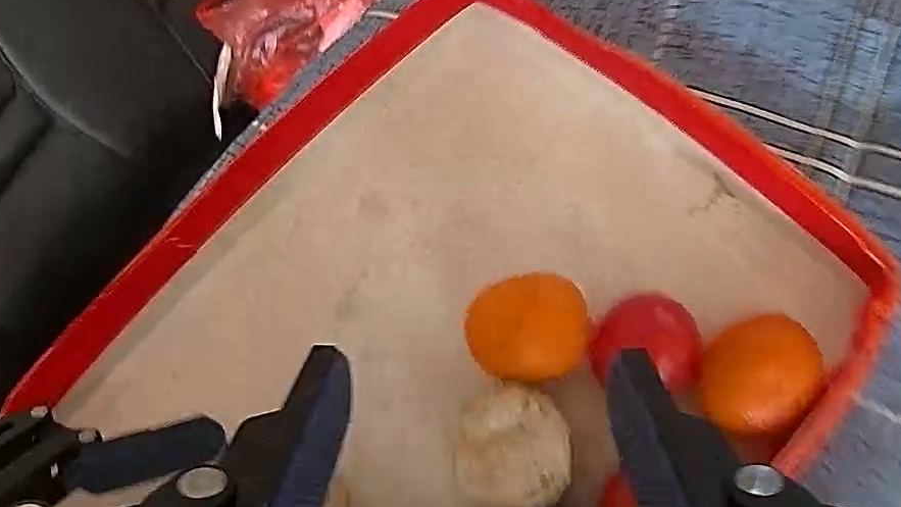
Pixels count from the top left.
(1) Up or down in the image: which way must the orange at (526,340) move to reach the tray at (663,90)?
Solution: Up.
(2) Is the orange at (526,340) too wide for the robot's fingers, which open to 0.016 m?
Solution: Yes.
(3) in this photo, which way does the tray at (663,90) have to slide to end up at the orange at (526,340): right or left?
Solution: Left.
